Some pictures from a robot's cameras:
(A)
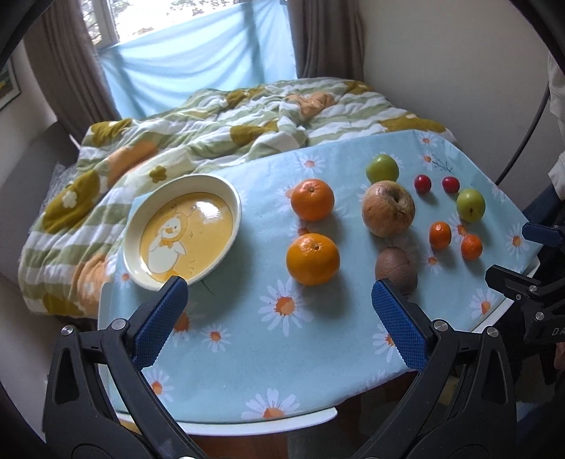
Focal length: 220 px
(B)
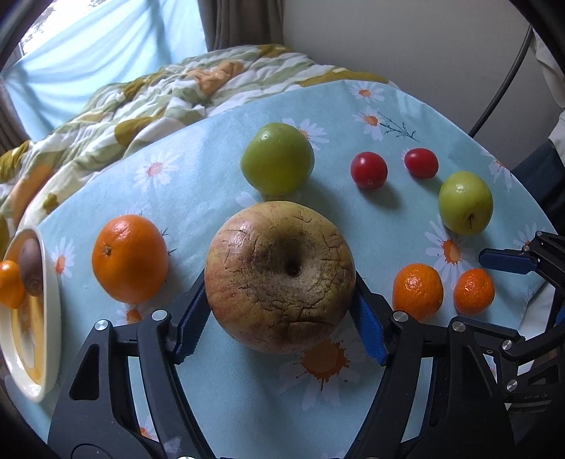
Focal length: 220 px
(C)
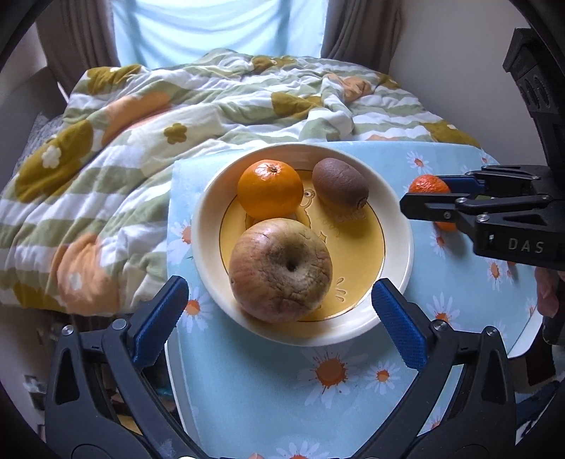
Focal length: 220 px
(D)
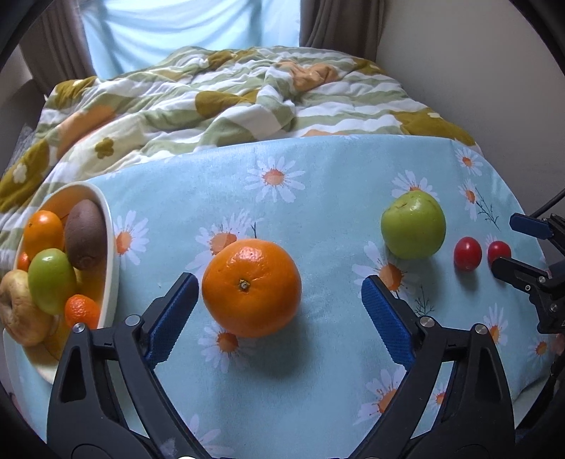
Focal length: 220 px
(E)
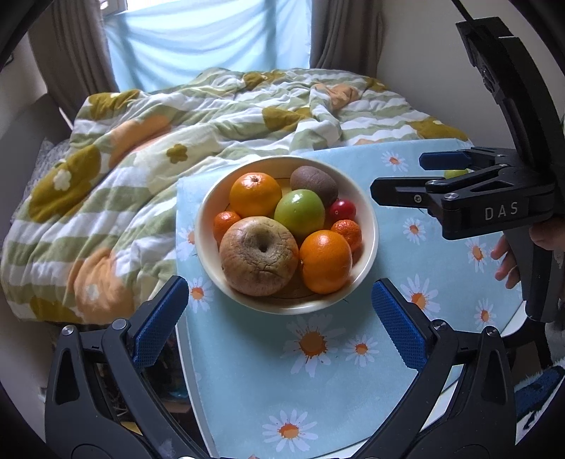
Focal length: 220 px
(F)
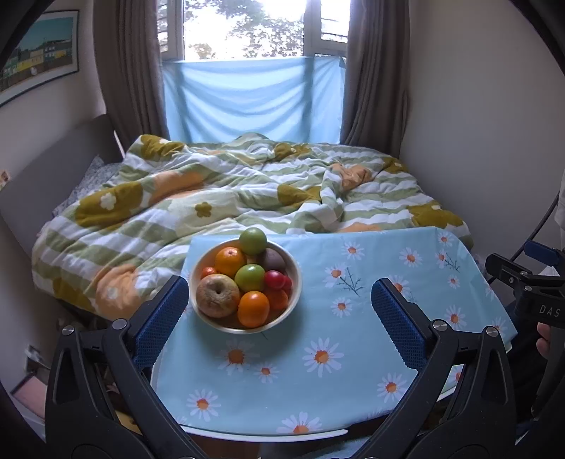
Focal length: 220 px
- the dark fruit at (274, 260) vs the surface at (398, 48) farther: surface at (398, 48)
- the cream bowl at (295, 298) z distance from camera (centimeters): 33.2
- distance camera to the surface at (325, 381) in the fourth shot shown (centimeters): 11.2
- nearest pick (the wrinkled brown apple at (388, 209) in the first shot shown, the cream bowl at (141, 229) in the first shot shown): wrinkled brown apple
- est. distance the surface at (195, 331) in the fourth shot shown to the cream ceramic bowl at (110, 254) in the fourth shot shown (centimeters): 8.0
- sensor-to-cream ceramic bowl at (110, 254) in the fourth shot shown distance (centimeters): 11.5
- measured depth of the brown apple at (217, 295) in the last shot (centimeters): 30.6
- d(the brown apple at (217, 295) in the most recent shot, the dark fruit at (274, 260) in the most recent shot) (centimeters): 12.3
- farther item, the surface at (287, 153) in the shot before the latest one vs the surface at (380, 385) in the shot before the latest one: surface at (287, 153) in the shot before the latest one
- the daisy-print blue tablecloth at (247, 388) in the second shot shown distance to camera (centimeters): 9.9
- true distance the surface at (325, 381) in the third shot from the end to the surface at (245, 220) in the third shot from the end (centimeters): 13.7
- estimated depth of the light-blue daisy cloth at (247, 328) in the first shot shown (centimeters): 21.9
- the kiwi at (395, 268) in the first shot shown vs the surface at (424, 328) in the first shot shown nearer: surface at (424, 328) in the first shot shown
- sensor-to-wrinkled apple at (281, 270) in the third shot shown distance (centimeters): 12.6
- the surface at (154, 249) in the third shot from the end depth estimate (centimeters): 15.7
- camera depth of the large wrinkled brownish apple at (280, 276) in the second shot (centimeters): 8.0
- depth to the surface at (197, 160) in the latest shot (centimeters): 90.8
